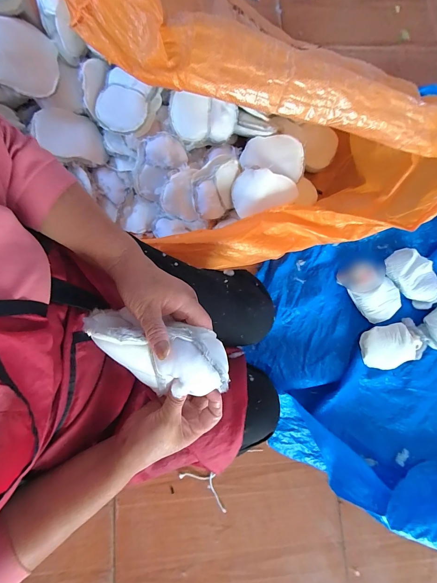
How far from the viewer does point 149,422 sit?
32.9 centimetres

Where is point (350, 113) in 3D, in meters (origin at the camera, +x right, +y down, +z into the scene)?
(0.199, -0.271, 0.411)

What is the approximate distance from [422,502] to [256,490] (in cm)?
39.9

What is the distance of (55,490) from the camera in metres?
0.310

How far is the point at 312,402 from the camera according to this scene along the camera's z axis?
29.98 inches

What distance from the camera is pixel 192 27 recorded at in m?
0.339

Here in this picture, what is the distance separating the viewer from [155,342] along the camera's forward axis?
283 mm

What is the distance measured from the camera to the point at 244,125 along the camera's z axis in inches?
28.92

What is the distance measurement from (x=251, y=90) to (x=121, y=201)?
496mm

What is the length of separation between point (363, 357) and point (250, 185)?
57.4 cm

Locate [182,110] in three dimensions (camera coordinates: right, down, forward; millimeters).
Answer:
(-95, -473, 698)

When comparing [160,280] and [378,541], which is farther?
[378,541]

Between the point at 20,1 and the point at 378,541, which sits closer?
the point at 20,1

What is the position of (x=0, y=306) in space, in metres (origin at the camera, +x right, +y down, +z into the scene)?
(-0.168, 0.011, 0.208)

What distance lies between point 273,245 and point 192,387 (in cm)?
47.5

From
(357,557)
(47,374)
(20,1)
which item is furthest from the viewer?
(357,557)

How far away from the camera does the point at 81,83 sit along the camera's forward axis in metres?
0.645

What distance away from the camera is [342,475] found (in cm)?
66.6

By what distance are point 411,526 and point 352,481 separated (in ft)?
0.459

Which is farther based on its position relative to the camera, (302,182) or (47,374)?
(302,182)

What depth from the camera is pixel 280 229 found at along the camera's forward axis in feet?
2.312

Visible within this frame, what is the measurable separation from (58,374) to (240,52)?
46.1 cm

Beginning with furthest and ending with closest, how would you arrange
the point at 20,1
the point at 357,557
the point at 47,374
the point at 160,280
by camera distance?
the point at 357,557
the point at 20,1
the point at 160,280
the point at 47,374
